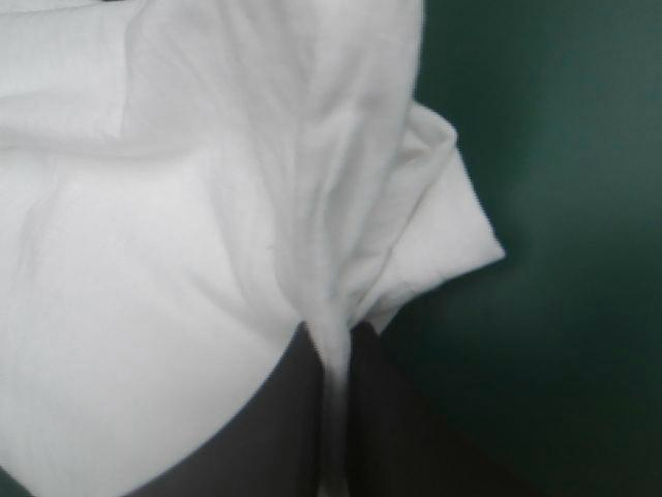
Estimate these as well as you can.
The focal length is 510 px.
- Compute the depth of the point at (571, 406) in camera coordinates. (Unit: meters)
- 0.107 m
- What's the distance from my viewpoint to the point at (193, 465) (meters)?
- 0.065 m
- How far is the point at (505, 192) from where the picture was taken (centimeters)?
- 11.2 cm
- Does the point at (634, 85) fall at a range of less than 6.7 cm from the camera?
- no
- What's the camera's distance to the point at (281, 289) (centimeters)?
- 13.3 cm
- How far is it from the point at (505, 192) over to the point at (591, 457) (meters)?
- 0.057 m
